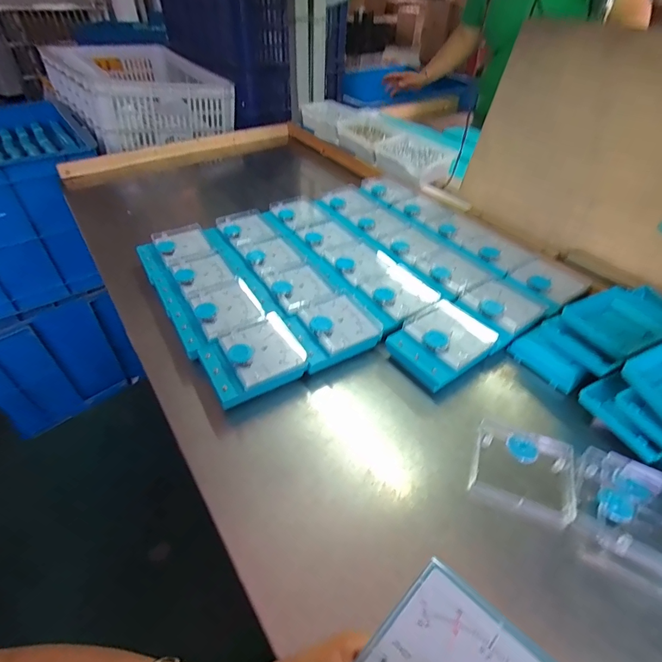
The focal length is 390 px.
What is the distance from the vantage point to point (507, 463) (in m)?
0.435

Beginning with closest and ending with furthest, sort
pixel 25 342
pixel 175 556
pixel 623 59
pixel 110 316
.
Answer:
1. pixel 623 59
2. pixel 175 556
3. pixel 25 342
4. pixel 110 316

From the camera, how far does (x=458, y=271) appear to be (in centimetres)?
62.9

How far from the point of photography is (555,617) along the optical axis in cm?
33.1

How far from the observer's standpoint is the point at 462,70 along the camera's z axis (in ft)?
4.836

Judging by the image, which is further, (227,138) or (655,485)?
(227,138)

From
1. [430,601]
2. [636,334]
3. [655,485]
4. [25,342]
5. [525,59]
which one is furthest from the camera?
[25,342]

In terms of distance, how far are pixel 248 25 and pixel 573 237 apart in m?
1.032

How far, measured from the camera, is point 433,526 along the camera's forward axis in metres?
0.382

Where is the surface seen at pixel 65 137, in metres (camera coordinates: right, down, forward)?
(-0.875, -0.637, 1.275)

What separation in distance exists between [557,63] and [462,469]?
0.678 m

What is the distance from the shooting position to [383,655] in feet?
0.740

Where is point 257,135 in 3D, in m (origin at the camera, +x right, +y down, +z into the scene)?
(-0.226, -0.599, 1.185)

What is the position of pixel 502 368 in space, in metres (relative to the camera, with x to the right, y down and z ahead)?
(0.246, 0.053, 0.555)

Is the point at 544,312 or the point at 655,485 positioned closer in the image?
the point at 655,485

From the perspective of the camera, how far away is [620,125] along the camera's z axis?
1.969 ft

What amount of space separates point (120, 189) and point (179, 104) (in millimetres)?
353

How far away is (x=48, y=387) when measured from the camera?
1241mm

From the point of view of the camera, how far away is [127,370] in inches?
55.04

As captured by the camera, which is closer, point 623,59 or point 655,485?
point 655,485

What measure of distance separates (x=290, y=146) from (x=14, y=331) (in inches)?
38.52

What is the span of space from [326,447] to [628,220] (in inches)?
23.10

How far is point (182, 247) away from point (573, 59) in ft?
2.337
